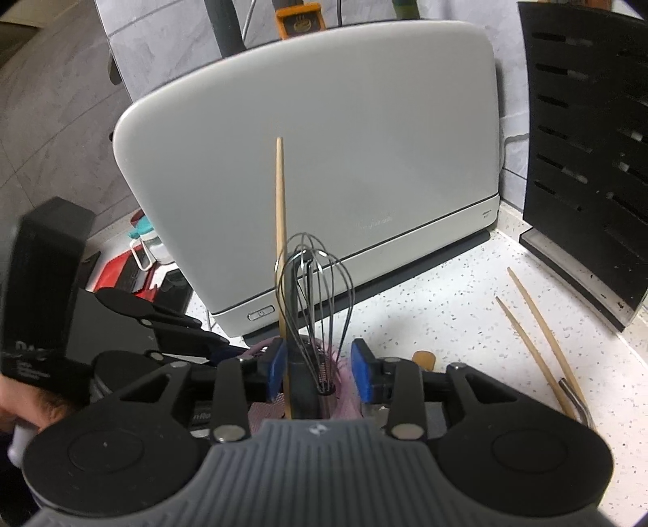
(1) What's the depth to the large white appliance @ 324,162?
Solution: 0.242 metres
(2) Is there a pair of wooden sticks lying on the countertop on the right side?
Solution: Yes, two thin wooden sticks lie on the countertop on the right.
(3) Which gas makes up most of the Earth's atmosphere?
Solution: Nitrogen makes up most of the Earth's atmosphere.
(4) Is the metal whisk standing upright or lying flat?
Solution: Standing upright
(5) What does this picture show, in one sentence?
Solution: A gripper with black and blue parts reaches over a speckled white countertop, where a whisk and wooden sticks stand in front of a large white appliance with a black base.
